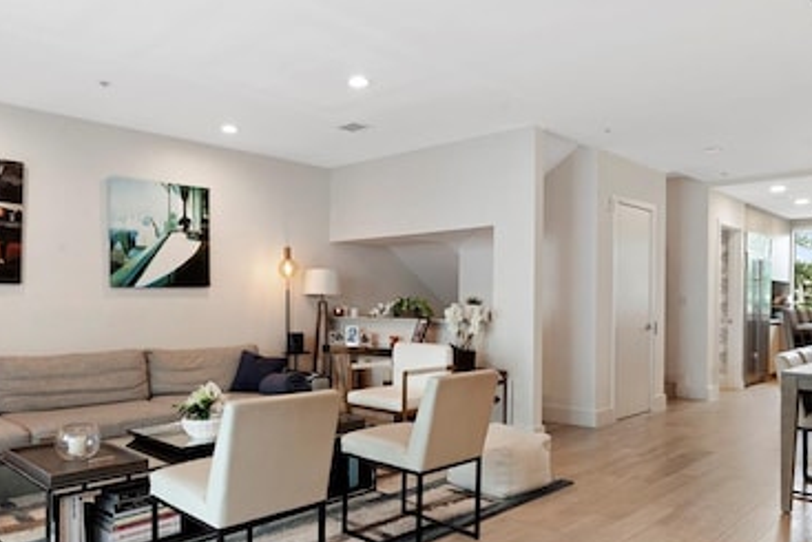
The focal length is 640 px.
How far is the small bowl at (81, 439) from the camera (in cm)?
306.4
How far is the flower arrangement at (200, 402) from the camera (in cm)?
331.8
